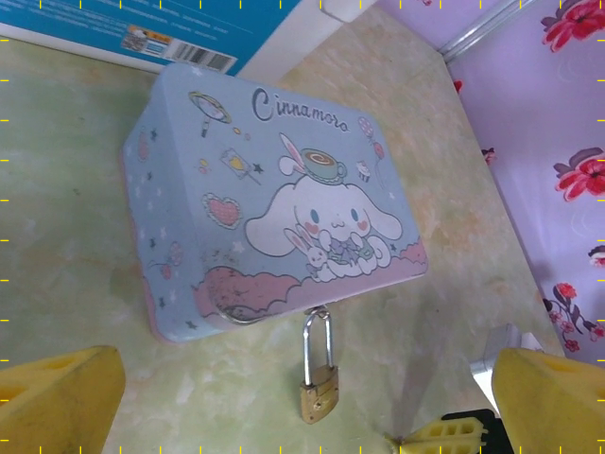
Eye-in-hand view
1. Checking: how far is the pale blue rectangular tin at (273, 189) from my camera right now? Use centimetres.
About 19 cm from the camera.
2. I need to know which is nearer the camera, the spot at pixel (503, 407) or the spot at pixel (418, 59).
Pretty sure it's the spot at pixel (503, 407).
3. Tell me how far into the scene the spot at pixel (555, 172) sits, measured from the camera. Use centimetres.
That's 67 cm.
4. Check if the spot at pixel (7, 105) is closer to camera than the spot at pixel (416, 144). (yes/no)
yes
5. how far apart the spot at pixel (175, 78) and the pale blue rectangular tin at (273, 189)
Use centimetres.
Straight line: 7 cm.
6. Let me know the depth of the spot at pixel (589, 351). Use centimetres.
It's roughly 63 cm from the lens.
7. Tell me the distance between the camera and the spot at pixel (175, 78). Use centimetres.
17 cm.
